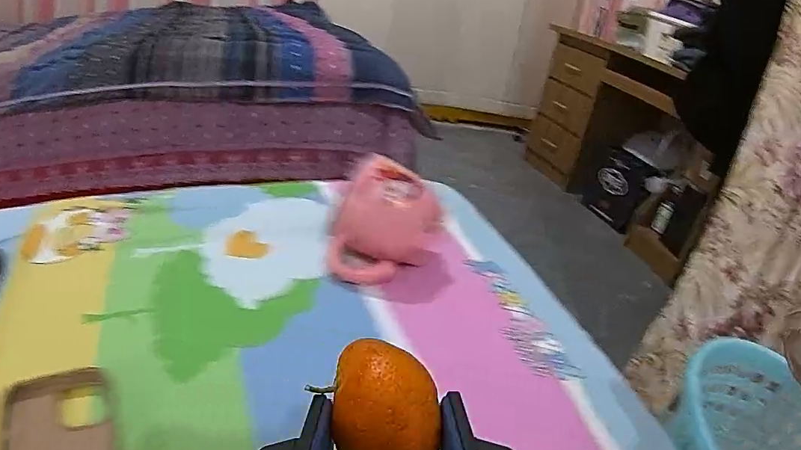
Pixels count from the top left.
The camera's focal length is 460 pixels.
Q: What's the grasp width for the pink toy, in m?
A: 0.074 m
